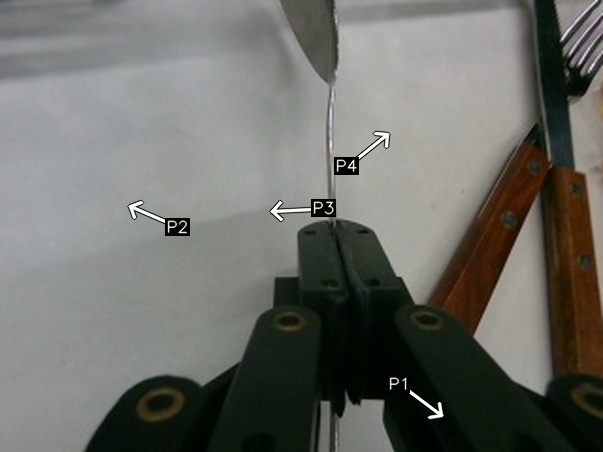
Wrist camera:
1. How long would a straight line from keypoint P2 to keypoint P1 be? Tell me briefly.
9.2 cm
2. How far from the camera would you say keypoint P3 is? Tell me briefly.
I'd estimate 12.4 cm.
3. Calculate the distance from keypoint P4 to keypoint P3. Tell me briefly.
Best guess: 5.3 cm.
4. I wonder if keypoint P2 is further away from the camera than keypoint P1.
Yep
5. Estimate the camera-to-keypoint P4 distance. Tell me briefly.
Maybe 14.5 cm.
